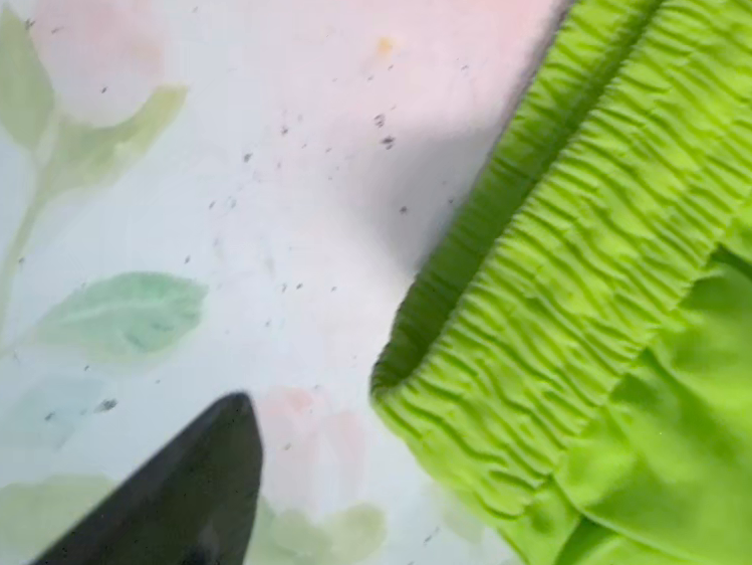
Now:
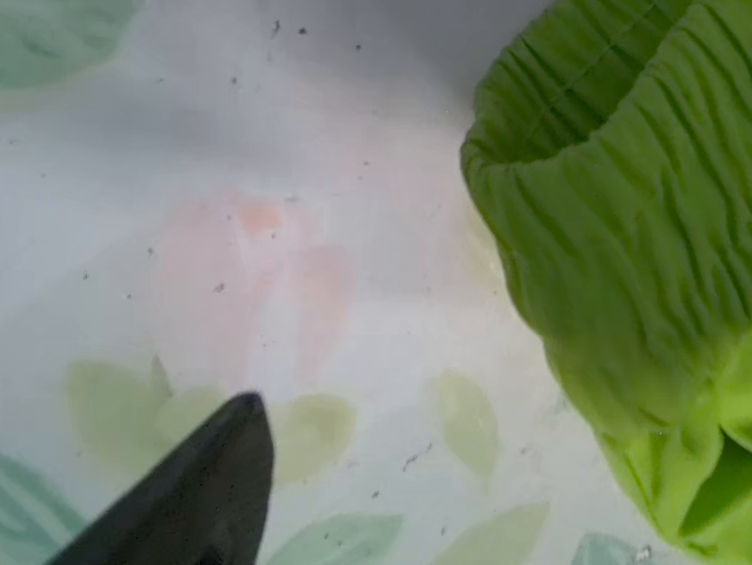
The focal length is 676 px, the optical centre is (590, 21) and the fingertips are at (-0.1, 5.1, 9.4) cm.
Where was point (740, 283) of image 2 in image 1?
[554, 418]
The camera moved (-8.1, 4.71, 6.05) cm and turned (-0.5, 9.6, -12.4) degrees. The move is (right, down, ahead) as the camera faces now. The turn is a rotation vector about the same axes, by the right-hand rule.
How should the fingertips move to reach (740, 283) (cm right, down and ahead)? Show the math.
Match in image 1: (554, 418)
Lens distortion: small
Corrected for the turn = (554, 418) rotated by (0.5, -9.6, 12.4) degrees = (352, 394)
Parallax in x = 352 − 740 = -388 px
Pixels from centre = 352 − 590 = -238 px
Depth = (focal length × move right − pixels from centre × move ahead) / parallax = (676 × (-8.1) − (-238) × 6.05) / (-388) = (-5475.6 − (-1439.9)) / (-388) = -4035.7 / (-388) = 10.4 cm
Right of the camera ≈ 2.3 cm
Down from the camera ≈ 3.7 cm
Offset = (right, down, depth) − fingertips = (2.3, 3.7, 10.4) − (-0.1, 5.1, 9.4) = (2.4, -1.4, 1.0) cm
Is that point where the fingertips would close? maybe
